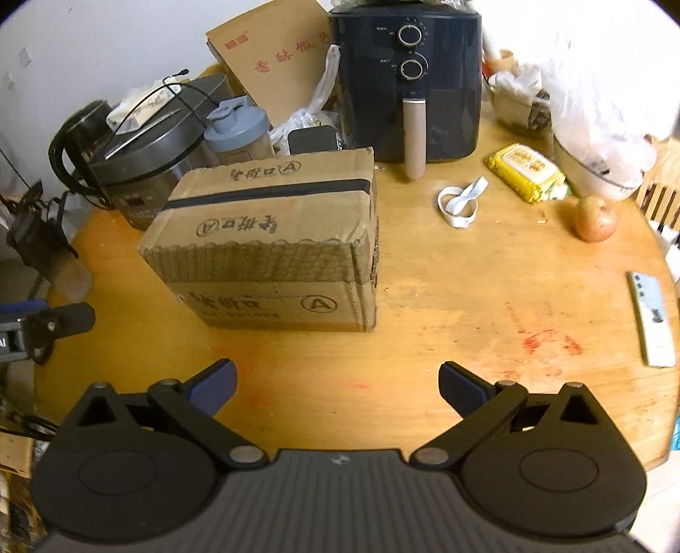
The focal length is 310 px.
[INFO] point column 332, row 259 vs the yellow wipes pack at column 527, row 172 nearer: Point column 332, row 259
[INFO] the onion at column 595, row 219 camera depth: 33.4 centimeters
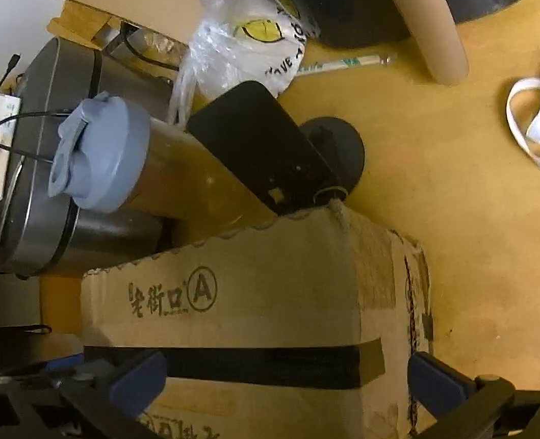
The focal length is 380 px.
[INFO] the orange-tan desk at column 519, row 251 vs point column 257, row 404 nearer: Point column 257, row 404
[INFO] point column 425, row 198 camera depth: 27.7 centimeters
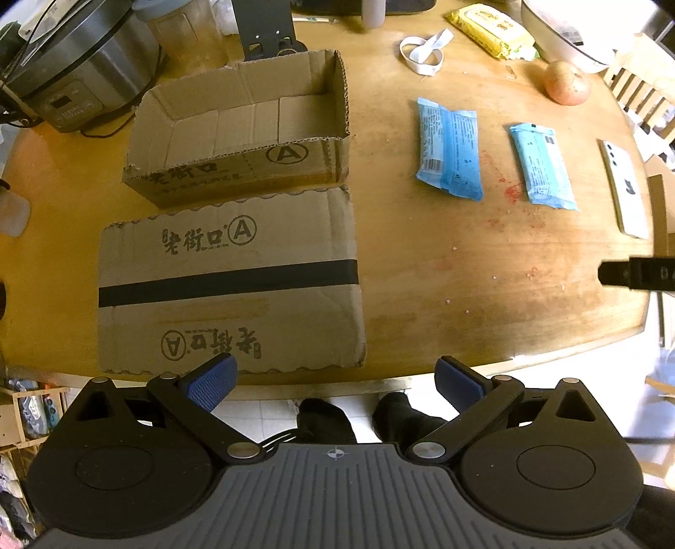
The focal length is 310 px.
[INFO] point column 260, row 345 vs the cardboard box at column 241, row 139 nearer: Point column 260, row 345
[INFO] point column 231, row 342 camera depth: 20.3 centimeters
